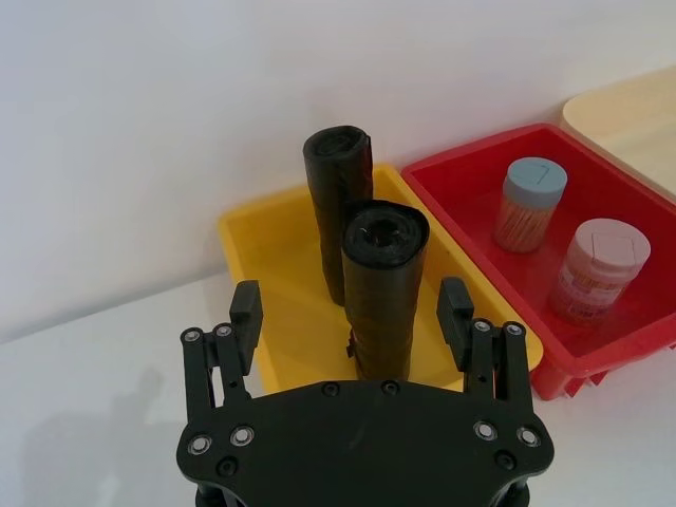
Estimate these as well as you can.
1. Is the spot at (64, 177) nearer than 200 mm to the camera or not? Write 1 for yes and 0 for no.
0
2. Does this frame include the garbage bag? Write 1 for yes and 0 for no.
1
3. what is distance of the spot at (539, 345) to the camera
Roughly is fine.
approximately 271 mm
